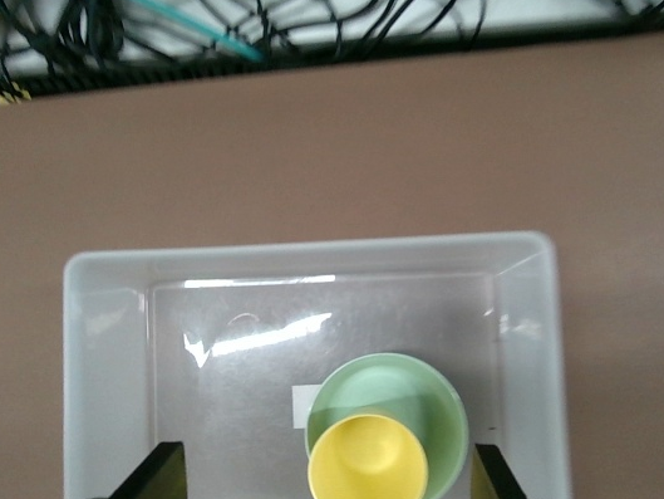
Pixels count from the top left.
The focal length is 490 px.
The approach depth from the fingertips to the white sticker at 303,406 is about 0.24 metres.
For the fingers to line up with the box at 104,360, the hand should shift 0.18 metres to the left.
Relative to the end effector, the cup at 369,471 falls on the right.
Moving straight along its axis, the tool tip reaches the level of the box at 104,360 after 0.19 metres.
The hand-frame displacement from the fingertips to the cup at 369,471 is 0.02 metres to the right, 0.08 metres down and 0.18 metres forward.
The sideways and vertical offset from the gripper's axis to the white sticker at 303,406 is 0.04 metres to the left and 0.06 metres down.
